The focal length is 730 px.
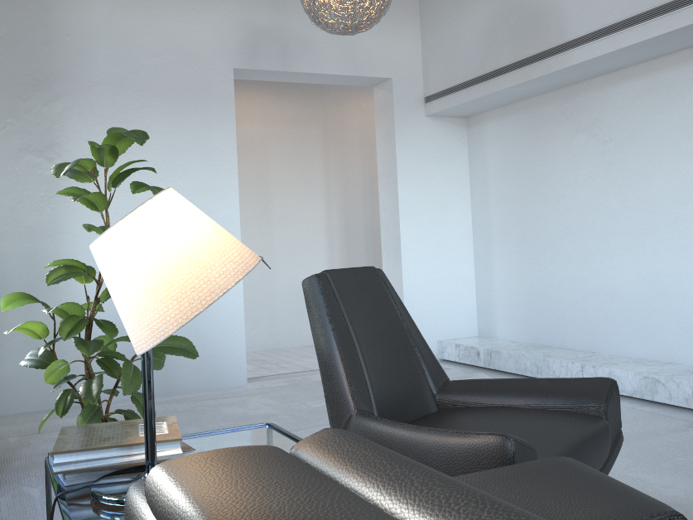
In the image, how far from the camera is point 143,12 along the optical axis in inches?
186

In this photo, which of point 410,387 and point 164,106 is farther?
point 164,106

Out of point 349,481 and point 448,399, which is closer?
point 349,481

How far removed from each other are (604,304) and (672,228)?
0.70 metres

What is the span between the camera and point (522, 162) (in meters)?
5.28

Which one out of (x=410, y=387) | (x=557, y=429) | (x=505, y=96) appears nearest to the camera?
(x=557, y=429)

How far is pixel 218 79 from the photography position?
16.2ft

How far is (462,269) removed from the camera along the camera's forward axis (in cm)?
581

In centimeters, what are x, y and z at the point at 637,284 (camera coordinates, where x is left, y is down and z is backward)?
(-173, 14, -443)

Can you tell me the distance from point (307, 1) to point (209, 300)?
2752 millimetres

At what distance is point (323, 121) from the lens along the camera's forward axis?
7050 mm

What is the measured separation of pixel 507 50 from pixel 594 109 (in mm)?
665

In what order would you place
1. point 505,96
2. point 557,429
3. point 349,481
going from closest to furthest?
point 349,481 → point 557,429 → point 505,96

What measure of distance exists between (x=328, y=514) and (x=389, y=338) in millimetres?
1628

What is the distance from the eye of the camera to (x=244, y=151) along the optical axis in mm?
6689

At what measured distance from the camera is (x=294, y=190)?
6.90 m

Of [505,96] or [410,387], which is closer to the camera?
[410,387]

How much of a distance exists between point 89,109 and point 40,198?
0.64 meters

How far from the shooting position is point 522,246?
5.33m

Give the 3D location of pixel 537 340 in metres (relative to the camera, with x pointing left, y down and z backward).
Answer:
(-1.35, 0.57, -5.25)

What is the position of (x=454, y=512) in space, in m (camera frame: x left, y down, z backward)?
(-0.10, 0.24, -0.73)

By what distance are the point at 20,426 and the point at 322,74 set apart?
3087mm

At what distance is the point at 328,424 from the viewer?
3.69 metres
